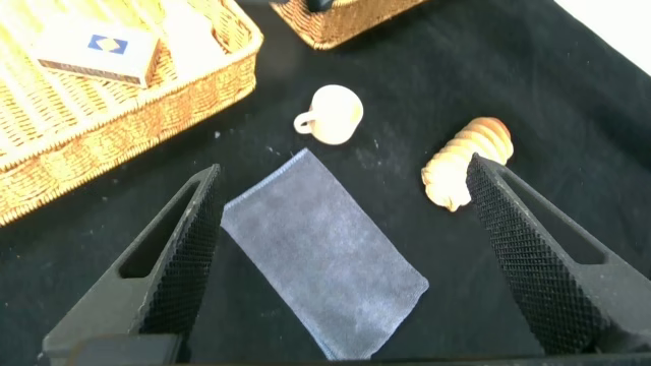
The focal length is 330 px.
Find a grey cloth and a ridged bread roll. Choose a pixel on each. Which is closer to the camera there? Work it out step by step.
Grey cloth: pixel (329, 260), depth ≈ 29.3 cm
Ridged bread roll: pixel (482, 138), depth ≈ 37.8 cm
Comparison: 29.3 < 37.8
Closer to the camera: grey cloth
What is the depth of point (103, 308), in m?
0.065
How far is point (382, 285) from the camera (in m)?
0.296
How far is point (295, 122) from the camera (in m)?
0.346
